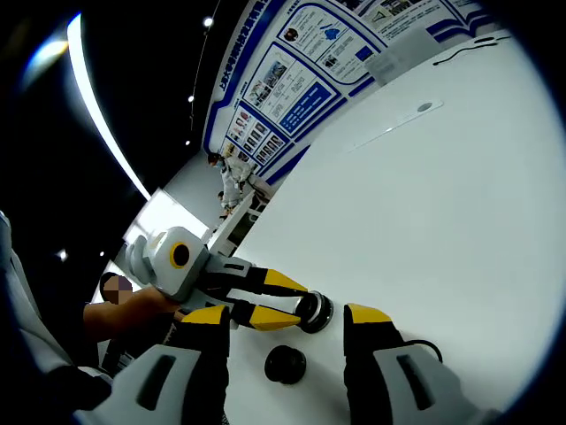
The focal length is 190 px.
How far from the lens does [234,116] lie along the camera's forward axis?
2.804 metres

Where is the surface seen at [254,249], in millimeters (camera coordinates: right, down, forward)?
(-93, 85, 529)

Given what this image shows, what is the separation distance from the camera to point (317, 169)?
55.7cm

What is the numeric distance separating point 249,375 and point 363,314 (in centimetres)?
19.1

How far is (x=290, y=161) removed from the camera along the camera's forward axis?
319.4 cm

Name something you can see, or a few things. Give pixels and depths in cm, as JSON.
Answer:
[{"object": "wheel", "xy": [314, 312], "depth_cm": 15.8}]

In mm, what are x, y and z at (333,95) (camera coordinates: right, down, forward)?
(552, -1453, 1792)

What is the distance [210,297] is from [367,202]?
229 mm

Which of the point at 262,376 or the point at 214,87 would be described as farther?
the point at 214,87

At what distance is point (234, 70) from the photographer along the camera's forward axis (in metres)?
1.966

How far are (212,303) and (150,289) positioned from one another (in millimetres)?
99

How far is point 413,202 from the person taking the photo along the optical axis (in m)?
0.166

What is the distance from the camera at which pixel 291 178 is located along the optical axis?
0.780 meters

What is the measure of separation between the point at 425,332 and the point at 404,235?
3.75 inches

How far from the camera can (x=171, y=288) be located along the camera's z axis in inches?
6.05

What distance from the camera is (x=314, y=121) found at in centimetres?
226.9

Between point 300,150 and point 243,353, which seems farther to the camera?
point 300,150

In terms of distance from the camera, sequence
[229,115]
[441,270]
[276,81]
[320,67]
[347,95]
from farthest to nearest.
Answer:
[229,115], [276,81], [347,95], [320,67], [441,270]
